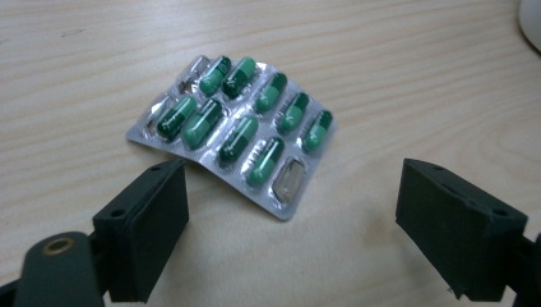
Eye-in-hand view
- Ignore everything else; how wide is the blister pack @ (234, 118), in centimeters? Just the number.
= 7.4
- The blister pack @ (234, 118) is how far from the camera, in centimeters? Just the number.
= 10.8
